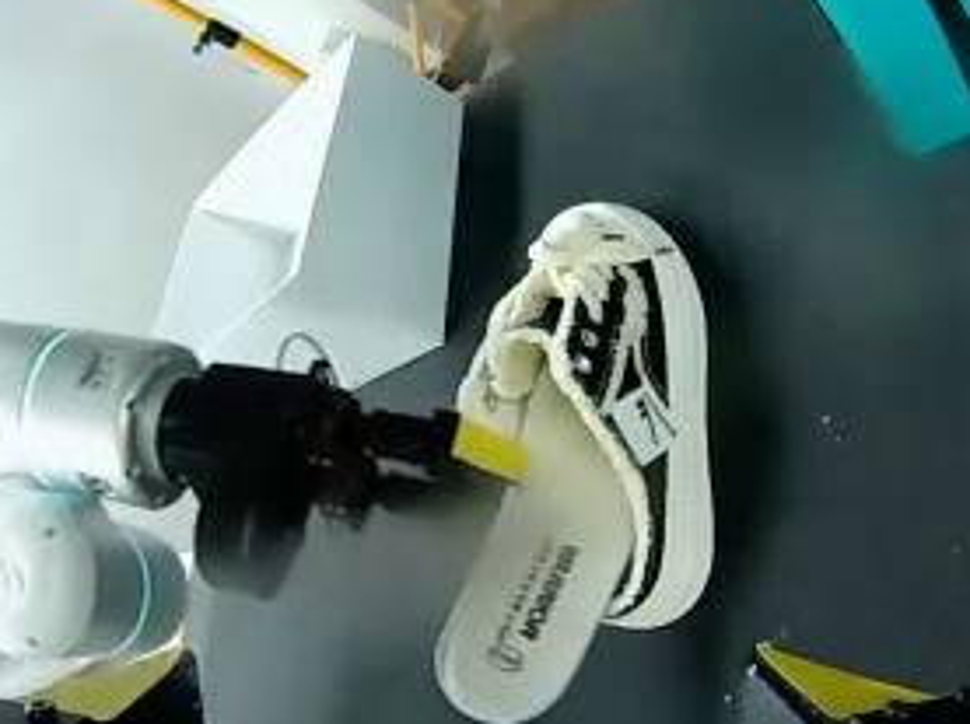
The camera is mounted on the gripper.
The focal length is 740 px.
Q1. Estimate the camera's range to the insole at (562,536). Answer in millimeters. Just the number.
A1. 331

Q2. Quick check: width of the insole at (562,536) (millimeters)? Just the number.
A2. 63

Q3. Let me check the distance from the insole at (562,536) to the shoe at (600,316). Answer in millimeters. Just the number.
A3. 116

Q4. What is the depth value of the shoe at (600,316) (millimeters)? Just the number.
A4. 372

